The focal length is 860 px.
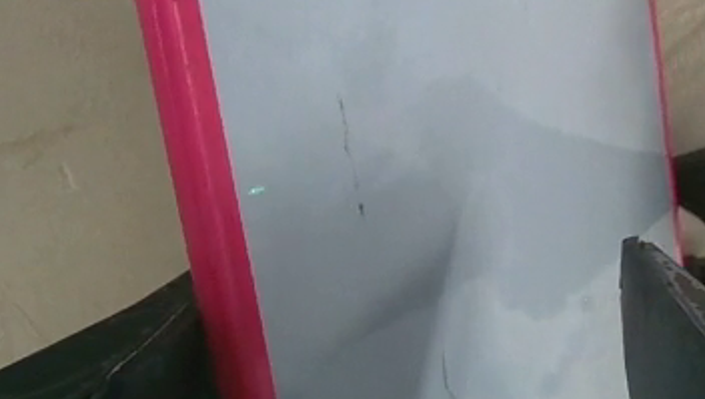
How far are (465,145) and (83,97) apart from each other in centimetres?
18.9

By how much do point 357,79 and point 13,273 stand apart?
218mm

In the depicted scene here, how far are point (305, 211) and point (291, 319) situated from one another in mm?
14

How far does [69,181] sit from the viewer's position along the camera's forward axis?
31.4cm

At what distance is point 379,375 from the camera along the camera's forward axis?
0.136 metres

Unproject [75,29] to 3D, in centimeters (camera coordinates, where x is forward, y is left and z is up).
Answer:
(30.7, 9.3, 5.9)

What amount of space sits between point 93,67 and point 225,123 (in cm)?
21.9

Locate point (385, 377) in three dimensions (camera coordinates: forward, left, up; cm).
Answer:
(13.7, -0.6, -2.7)

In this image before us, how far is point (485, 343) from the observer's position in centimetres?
16.9

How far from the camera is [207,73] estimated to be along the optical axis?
0.346 ft

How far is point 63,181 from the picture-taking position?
1.030 ft

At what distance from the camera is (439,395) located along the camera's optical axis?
0.500 ft

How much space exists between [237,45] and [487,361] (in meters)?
0.088

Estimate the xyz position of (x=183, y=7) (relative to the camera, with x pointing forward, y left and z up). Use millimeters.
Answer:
(102, 19, 22)

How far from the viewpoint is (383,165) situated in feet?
0.452

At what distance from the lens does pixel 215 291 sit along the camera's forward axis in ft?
0.368

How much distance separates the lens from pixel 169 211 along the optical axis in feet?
1.074
